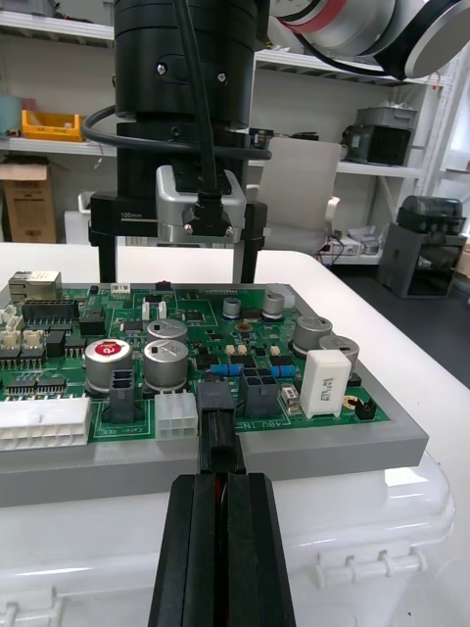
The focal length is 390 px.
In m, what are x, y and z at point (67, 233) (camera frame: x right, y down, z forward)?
(-1.067, -0.509, 2.480)

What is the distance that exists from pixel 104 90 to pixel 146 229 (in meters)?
2.762

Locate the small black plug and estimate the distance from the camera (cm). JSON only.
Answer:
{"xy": [221, 450], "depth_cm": 11.2}

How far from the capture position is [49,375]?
16.4 cm

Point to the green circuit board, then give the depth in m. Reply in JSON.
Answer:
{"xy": [196, 338], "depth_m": 0.198}

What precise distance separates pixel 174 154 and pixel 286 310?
0.110 metres

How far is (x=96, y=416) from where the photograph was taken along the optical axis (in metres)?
0.139

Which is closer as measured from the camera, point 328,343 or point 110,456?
point 110,456

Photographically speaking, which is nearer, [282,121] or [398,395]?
[398,395]

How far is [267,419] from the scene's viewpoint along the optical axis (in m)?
0.144

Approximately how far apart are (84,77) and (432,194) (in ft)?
8.363

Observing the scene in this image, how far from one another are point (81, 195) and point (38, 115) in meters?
0.520

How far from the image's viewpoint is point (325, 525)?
0.500 ft

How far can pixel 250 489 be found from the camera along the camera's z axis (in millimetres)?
97

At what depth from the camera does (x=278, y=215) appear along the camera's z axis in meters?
2.314

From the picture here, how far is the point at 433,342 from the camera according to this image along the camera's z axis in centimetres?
212.3

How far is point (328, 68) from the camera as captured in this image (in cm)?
235.2

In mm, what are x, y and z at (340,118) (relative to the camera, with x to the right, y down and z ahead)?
(818, -1465, 2876)

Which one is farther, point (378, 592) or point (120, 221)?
point (120, 221)

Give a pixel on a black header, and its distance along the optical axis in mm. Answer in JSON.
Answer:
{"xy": [218, 397], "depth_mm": 135}
